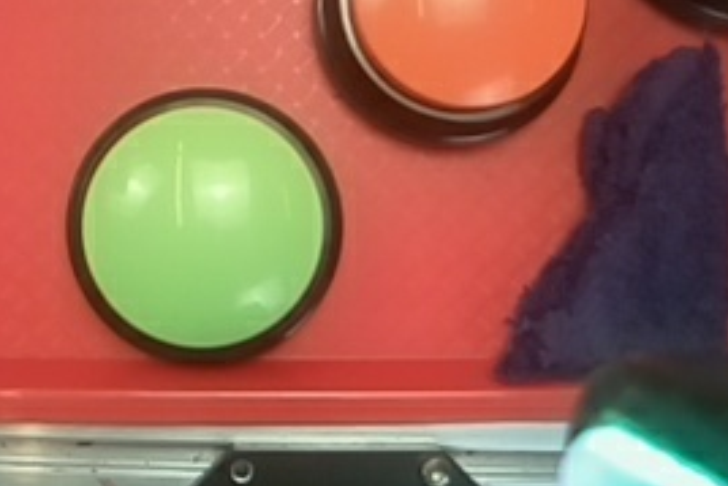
Would the robot find the light-green button too wide for its fingers, which open to 170 mm? (yes/no)
No
The dark purple cloth at <637, 218>: which way does the light-green button have to move to get there, right or left?
Right
